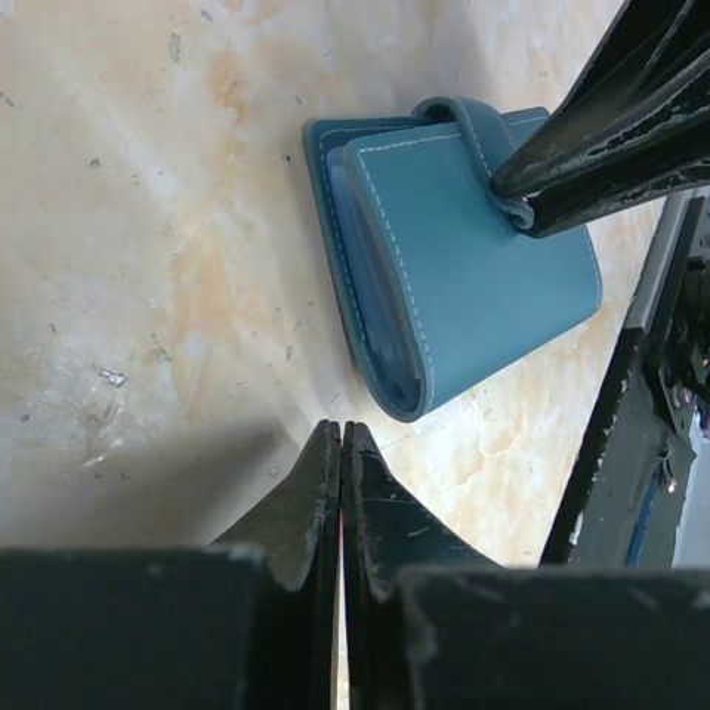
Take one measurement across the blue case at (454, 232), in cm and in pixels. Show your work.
Actual span ~ 8.2 cm
Edges: (423, 103), (490, 375)
Apparent span = sqrt((490 - 423)**2 + (375 - 103)**2) = 280 px
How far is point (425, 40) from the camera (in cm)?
21.0
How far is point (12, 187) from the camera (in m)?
0.108
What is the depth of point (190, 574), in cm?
3.3
